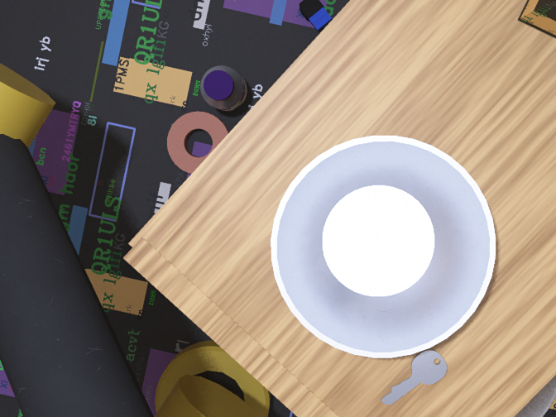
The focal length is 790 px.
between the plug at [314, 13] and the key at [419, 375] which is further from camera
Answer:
The plug
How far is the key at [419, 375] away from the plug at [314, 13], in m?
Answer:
0.515 m
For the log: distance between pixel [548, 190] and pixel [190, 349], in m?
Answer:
0.535 m
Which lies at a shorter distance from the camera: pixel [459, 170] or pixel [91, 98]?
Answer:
Pixel [459, 170]
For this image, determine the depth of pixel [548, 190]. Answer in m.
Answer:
0.449 m
